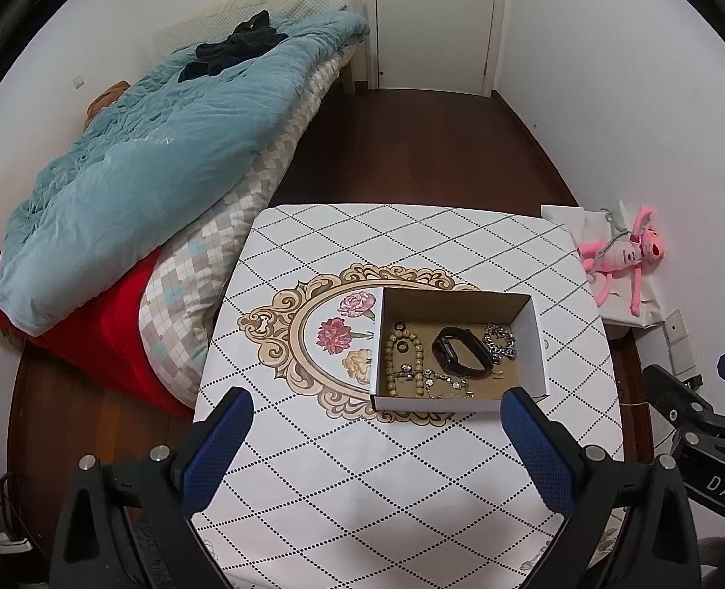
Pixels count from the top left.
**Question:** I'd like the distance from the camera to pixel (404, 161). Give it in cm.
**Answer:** Looks like 129.6 centimetres.

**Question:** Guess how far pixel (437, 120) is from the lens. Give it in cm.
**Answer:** It's roughly 154.5 centimetres from the lens.

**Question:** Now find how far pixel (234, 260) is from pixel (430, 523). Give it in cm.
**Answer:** 48.5 centimetres

